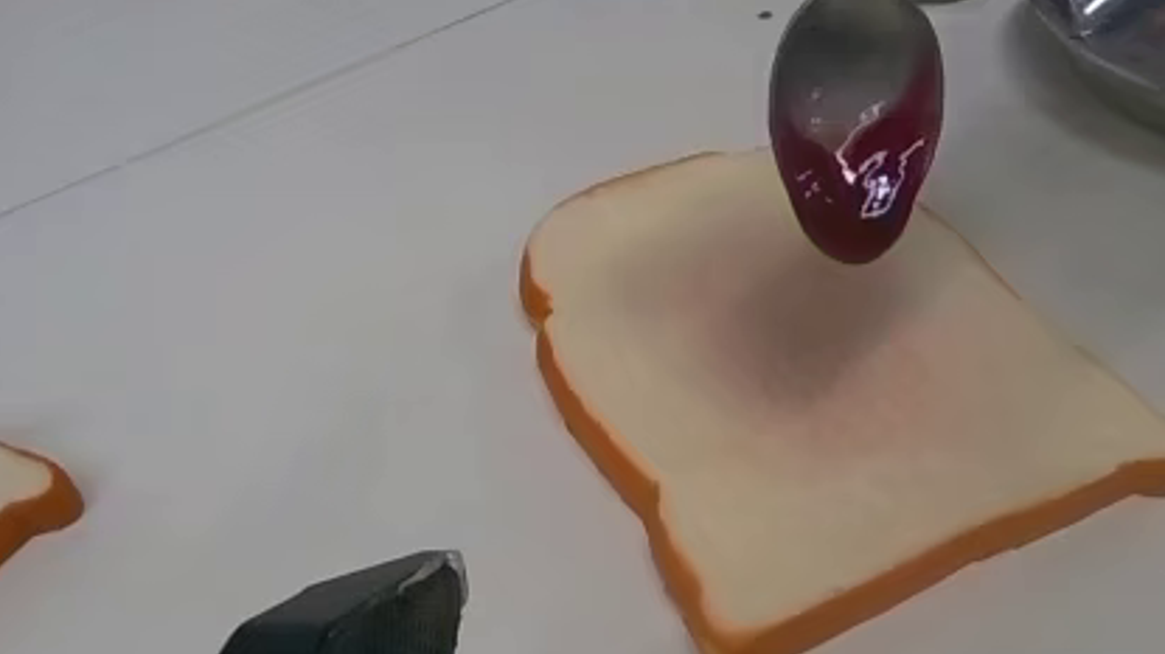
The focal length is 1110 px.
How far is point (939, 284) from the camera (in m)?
0.25
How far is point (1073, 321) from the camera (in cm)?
26.0
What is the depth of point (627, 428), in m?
0.22
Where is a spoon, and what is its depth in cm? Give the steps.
Location: (857, 60)
Edge pixels: (784, 35), (933, 35)
Size in the image = 933 - 784 = 149 px
Real size ~ 2.4 cm
Depth = focal length * real size / size in the image = 1110 * 2.4 / 149 = 17.9 cm
